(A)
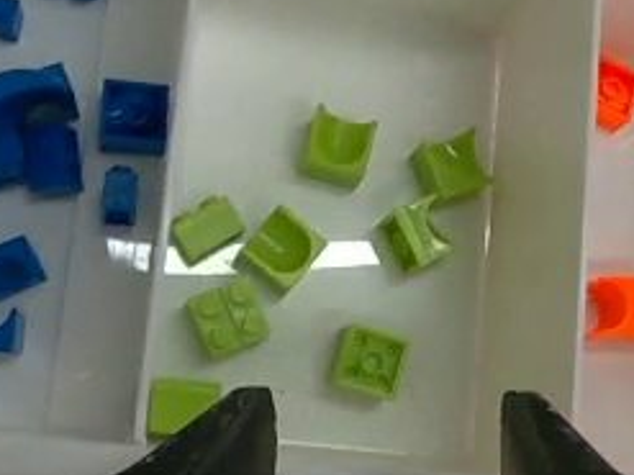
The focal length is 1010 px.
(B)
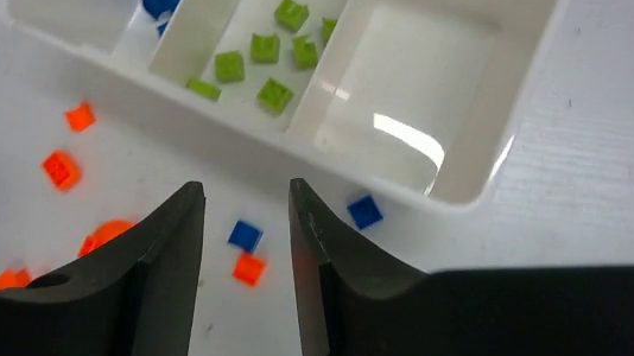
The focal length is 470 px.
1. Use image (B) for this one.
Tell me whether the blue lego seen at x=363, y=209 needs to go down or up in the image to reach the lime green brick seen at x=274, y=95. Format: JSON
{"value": "up"}
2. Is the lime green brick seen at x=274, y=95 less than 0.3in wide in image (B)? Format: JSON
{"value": false}
